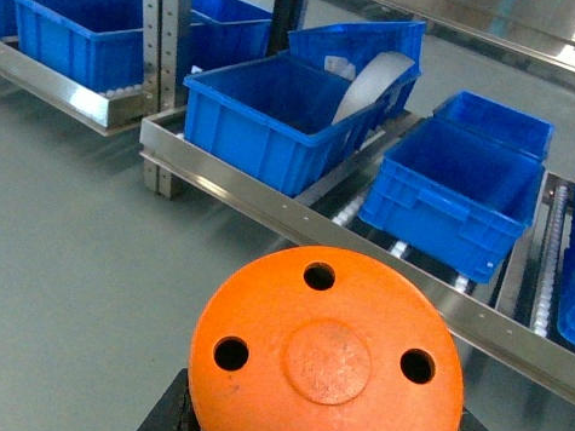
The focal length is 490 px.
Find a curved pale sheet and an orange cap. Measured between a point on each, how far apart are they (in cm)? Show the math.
Curved pale sheet: pixel (372, 81), depth: about 132.2 cm
Orange cap: pixel (325, 380), depth: about 7.1 cm
Difference in the image plane: about 57.9 cm
Depth difference = 132.2 - 7.1 = 125.1 cm
Distance = sqrt(difference in the image plane^2 + depth difference^2) = sqrt(57.9^2 + 125.1^2) = 137.8 cm
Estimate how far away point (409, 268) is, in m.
0.984
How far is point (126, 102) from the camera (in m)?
1.326
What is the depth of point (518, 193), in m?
1.268
